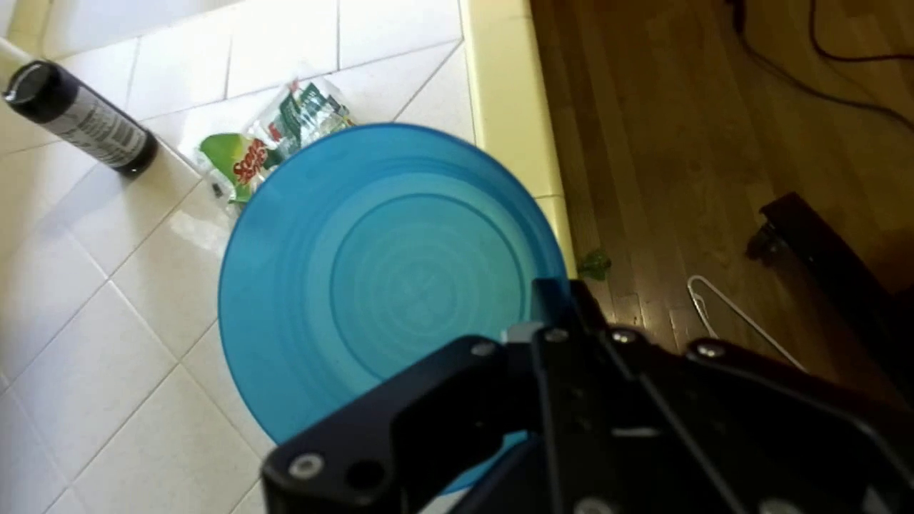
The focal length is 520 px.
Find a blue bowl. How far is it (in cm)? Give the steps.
Position in the image: (391, 245)
Edge pixels: (220, 329), (521, 185)
Size in the image = sqrt((521 - 220)^2 + (329 - 185)^2) = 334 px
Actual size ≈ 10.7 cm
Distance from the camera = focal length * actual size / size in the image = 520 * 10.7 / 334 = 16.7 cm
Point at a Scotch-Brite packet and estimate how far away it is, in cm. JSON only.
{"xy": [305, 113], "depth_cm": 41.6}
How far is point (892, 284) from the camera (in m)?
1.09
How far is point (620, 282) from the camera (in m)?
1.23
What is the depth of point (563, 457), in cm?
7.8
